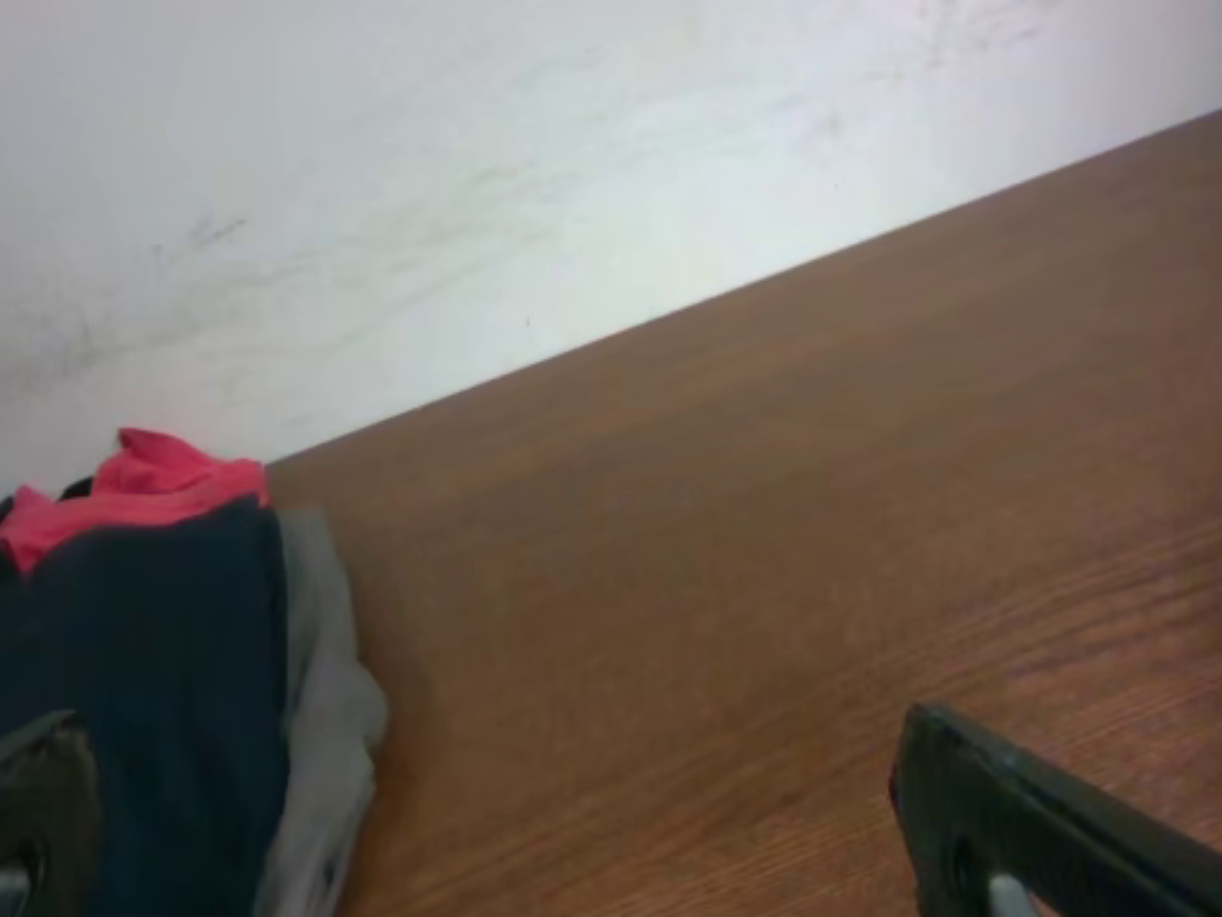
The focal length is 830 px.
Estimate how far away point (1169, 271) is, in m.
0.492
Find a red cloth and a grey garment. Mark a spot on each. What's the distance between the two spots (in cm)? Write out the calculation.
Red cloth: at (161, 482), depth ~ 56.6 cm
Grey garment: at (337, 701), depth ~ 33.2 cm
Gap in the image plane ~ 18.6 cm
Depth gap = 56.6 - 33.2 = 23.4 cm
Straight-line distance = sqrt(gap in the image plane**2 + depth gap**2) = sqrt(18.6**2 + 23.4**2) = 29.9 cm
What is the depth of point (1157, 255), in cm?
51.0
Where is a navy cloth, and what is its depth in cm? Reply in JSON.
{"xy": [133, 638], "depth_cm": 37.0}
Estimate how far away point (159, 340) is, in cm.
57.4
